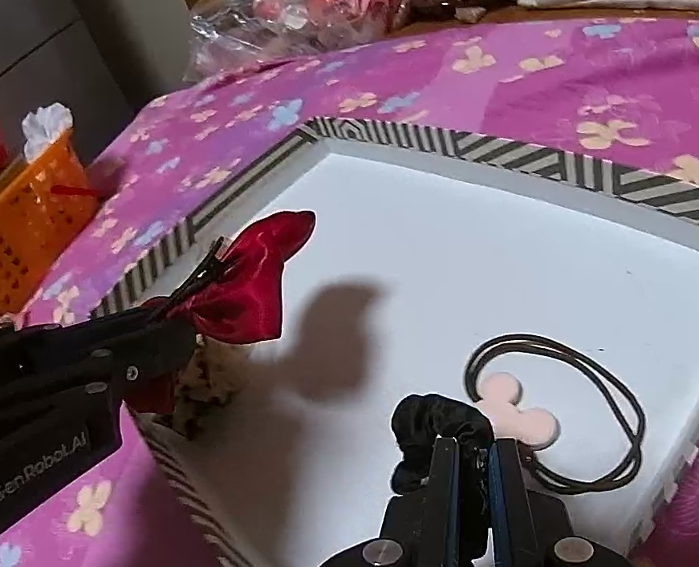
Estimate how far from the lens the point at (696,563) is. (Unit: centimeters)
10.7 centimeters
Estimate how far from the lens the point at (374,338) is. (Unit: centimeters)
23.2 centimeters
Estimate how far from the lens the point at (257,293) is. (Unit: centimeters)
17.8 centimeters
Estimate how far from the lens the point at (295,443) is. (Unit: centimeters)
20.8 centimeters
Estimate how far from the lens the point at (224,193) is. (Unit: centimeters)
35.1 centimeters
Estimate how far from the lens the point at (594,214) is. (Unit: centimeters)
22.4 centimeters
